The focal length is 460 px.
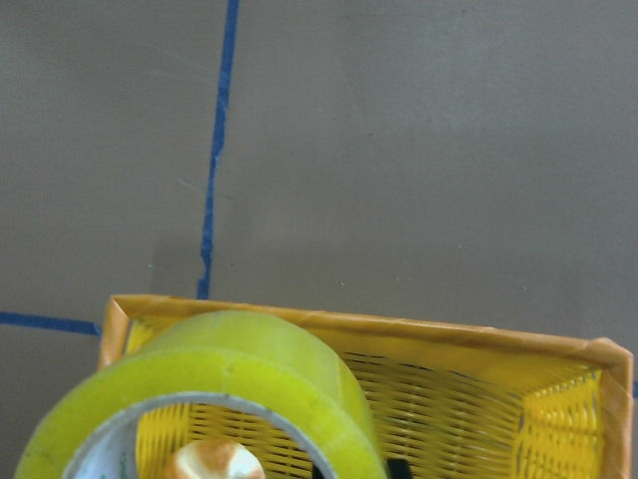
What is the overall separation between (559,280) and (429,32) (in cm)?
19.1

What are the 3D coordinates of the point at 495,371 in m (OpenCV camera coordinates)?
(0.101, 0.077, 0.265)

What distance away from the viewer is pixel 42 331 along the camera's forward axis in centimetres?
37.2

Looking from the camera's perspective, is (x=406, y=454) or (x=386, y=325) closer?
(x=386, y=325)

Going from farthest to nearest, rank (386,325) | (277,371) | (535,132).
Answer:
(535,132) → (386,325) → (277,371)

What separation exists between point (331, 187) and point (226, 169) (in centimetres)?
8.3

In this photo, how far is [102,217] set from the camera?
1.216 ft

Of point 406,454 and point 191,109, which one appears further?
point 191,109

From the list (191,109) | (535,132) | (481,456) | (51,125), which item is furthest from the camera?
(51,125)

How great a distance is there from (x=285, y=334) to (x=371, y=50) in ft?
0.860

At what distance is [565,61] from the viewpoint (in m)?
0.304

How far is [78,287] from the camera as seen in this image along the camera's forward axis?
14.52 inches

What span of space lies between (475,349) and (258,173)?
195 millimetres

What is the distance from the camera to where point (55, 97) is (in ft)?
1.290

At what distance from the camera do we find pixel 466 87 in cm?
31.6

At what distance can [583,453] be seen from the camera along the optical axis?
234 millimetres

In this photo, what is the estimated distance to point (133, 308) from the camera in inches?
11.01

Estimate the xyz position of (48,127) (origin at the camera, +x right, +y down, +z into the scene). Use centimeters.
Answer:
(-23.1, -9.4, 39.2)

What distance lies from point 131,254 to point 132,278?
0.74 inches

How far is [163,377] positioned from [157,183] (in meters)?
0.276

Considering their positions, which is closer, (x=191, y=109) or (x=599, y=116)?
(x=599, y=116)

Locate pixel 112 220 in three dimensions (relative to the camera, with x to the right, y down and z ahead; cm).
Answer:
(-16.6, -1.4, 36.8)

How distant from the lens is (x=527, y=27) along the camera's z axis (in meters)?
0.311
